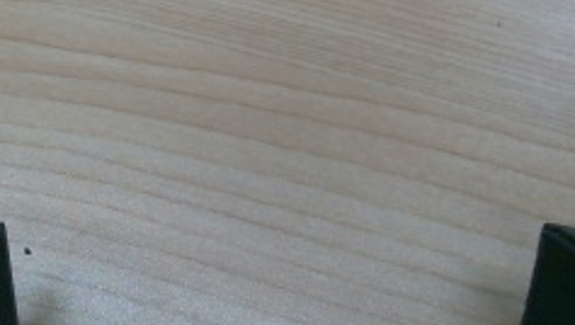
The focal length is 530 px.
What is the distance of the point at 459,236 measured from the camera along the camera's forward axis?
0.108m

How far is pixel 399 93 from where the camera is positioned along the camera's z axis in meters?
0.126

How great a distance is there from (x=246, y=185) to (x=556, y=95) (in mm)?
76

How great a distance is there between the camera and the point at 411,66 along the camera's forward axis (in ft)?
0.429

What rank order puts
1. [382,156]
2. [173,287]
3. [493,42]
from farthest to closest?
[493,42]
[382,156]
[173,287]

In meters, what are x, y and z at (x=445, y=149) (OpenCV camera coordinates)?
(0.033, -0.003, 0.119)

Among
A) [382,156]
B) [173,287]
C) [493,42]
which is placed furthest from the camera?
[493,42]

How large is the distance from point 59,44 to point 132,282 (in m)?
0.064

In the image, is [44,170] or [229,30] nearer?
[44,170]

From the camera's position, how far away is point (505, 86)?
13.1 cm

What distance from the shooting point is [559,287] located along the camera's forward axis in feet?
0.256

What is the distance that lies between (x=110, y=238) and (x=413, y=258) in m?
0.059

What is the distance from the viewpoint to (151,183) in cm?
10.7

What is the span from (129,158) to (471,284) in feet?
0.237

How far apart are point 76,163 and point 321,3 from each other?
73 mm

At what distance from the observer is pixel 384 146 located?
118 millimetres

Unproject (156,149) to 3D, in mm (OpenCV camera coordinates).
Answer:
(-28, -3, 111)

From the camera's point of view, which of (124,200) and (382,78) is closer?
(124,200)

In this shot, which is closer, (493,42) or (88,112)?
(88,112)

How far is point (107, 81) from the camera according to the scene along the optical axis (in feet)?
0.392

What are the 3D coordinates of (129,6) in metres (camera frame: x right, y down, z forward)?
(-0.040, -0.039, 0.133)

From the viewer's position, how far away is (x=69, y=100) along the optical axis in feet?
0.380

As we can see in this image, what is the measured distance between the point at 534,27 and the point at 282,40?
2.48 inches
